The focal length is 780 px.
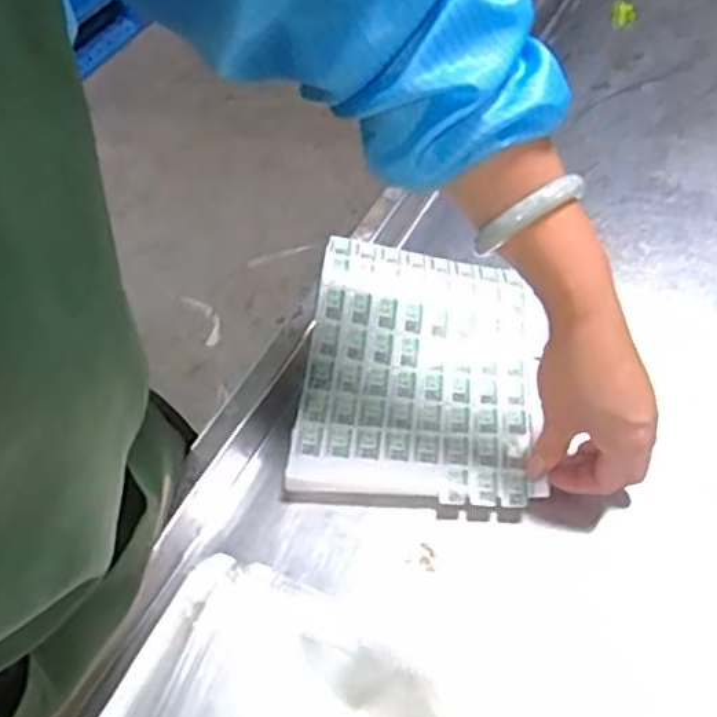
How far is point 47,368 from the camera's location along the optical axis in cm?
23.3

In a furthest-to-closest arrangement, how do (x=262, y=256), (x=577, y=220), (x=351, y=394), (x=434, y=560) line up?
1. (x=262, y=256)
2. (x=351, y=394)
3. (x=434, y=560)
4. (x=577, y=220)

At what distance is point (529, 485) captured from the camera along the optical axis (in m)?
0.506

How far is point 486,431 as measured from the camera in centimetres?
53.8

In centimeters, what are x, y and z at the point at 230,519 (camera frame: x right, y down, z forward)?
(-8.6, 10.9, 53.7)

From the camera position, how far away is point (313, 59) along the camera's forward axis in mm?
397

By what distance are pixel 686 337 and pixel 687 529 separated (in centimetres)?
16.3

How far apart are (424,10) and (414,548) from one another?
316 millimetres

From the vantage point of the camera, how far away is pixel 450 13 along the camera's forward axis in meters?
0.380

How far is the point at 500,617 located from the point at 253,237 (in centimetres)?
154.1

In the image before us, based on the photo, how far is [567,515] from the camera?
1.678ft

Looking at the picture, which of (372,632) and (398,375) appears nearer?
(372,632)

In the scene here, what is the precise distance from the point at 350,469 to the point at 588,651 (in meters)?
0.189

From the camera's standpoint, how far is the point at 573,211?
1.398 ft

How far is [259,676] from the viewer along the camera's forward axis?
44.6cm

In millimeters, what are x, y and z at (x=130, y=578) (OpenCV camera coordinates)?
(-114, 111, 402)

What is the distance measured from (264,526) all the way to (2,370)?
337mm

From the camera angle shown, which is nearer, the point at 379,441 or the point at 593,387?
the point at 593,387

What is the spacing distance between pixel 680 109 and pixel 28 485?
72.6cm

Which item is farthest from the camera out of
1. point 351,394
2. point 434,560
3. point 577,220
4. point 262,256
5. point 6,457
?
point 262,256

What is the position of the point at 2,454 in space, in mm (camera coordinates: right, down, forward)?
(-96, 26, 221)

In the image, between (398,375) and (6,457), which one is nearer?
(6,457)

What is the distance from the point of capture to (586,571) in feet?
1.626
